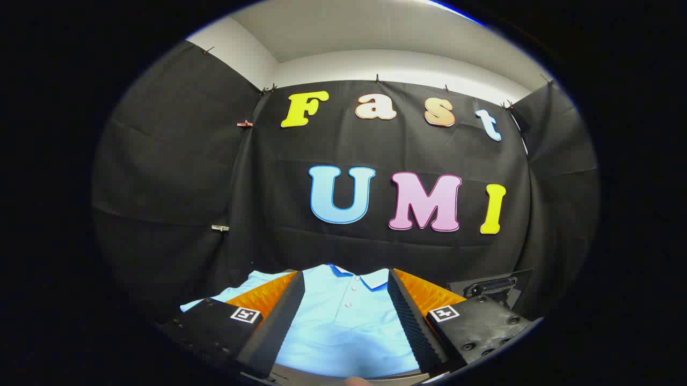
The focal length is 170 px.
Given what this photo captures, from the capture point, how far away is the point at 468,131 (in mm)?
743

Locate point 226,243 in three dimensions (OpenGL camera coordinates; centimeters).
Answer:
(-70.0, -31.3, -76.9)

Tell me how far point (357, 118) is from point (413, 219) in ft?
2.167

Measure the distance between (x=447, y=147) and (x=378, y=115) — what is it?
1.373ft

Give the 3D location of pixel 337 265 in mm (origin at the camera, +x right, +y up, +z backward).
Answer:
(-54, -384, -770)

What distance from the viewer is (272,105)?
897 mm

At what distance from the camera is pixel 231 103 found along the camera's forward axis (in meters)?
0.680

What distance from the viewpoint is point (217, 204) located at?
2.384 feet

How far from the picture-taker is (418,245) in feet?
2.386

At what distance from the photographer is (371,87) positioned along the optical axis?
0.858m

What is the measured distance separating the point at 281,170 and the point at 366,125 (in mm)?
523

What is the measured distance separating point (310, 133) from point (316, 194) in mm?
381

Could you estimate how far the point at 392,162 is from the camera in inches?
31.53

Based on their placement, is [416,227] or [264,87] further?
[264,87]

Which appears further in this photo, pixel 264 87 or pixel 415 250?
pixel 264 87

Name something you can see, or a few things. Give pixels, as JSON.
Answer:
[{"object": "light blue polo shirt", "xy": [343, 321]}, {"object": "handle-like bar", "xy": [490, 287]}]

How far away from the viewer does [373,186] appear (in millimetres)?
798
